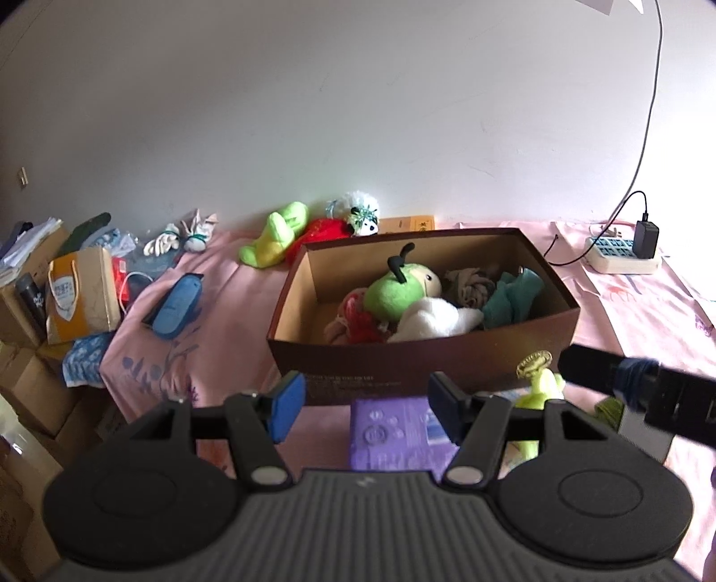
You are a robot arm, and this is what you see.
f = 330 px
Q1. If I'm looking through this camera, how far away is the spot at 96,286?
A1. 0.522 m

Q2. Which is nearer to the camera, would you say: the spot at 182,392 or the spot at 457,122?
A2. The spot at 182,392

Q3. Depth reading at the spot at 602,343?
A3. 0.367 m

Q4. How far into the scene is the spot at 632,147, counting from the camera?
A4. 0.526 m

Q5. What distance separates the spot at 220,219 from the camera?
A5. 0.783 m

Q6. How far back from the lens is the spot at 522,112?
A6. 0.551 m

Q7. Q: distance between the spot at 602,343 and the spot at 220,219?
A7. 0.853 m

